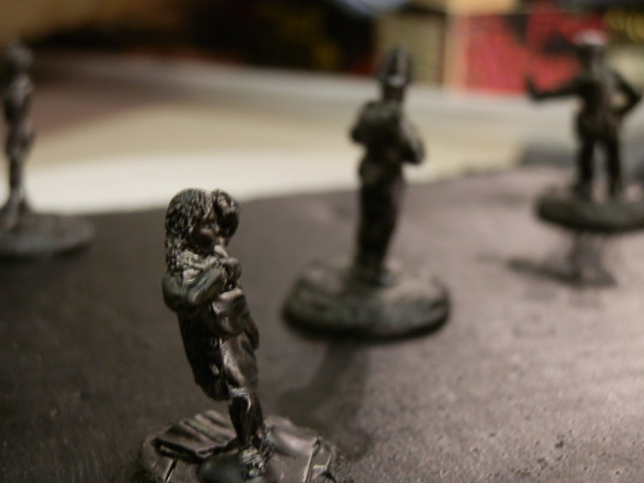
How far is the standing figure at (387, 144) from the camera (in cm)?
16.5
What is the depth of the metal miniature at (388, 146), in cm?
16.5
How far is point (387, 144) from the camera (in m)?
0.152
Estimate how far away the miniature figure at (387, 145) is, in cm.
16.5
